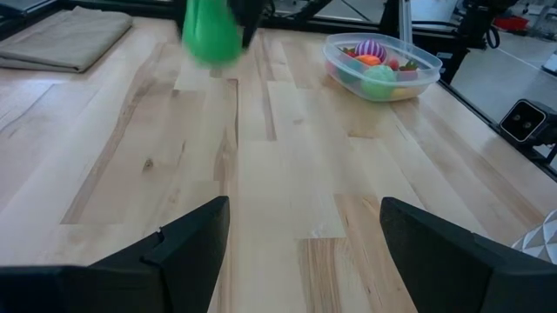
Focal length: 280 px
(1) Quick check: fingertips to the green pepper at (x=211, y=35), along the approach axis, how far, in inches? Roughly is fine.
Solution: About 6 in.
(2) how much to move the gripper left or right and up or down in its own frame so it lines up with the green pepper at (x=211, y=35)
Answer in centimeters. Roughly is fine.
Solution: Move 6 cm left and 7 cm up.
